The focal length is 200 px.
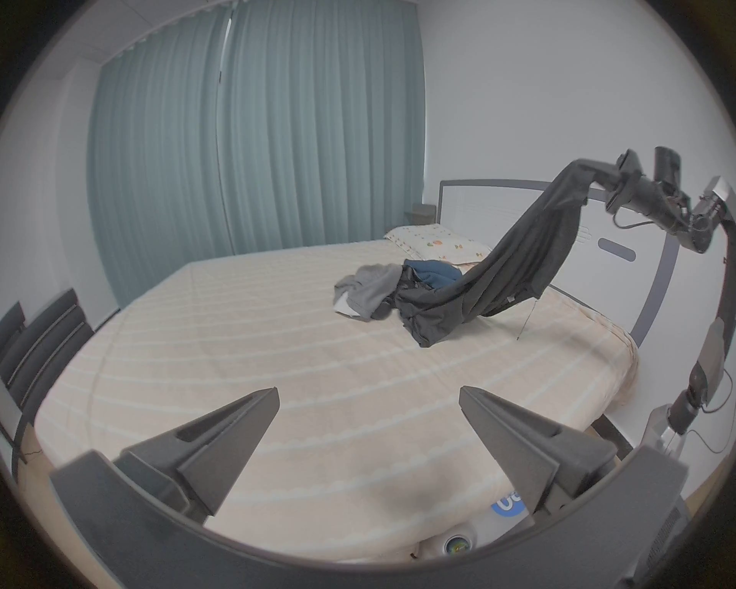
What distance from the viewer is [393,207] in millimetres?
1732

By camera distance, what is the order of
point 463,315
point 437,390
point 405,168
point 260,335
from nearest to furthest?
point 437,390 < point 463,315 < point 260,335 < point 405,168

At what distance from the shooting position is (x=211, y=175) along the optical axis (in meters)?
1.148

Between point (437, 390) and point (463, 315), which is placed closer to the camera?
point (437, 390)

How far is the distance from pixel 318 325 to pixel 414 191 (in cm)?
167.5

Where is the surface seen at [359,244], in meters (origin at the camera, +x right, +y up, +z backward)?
(-0.048, 0.346, -1.354)

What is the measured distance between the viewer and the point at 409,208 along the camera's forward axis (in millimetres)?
1784

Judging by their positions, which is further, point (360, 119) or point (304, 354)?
point (360, 119)

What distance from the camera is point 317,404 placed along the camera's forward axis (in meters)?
0.320

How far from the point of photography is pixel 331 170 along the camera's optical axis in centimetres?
140.6

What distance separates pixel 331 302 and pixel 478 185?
1095 mm

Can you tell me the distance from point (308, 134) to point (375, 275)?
140.8 centimetres

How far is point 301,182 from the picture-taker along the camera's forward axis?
1388 mm

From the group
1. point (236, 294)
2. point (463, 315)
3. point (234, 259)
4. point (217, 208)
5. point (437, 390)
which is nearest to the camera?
point (437, 390)

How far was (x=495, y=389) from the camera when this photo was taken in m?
0.325

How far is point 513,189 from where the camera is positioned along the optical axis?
77.3 centimetres

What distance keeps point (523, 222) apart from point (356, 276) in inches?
17.71

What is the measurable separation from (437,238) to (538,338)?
28.31 inches

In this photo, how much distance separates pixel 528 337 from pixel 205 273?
1463 mm

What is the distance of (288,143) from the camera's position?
1.222 metres

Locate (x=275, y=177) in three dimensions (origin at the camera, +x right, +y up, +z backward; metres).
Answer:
(-0.698, 0.896, -1.313)

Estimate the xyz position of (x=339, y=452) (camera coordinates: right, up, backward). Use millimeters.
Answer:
(-41, -236, -245)

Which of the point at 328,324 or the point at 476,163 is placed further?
the point at 476,163
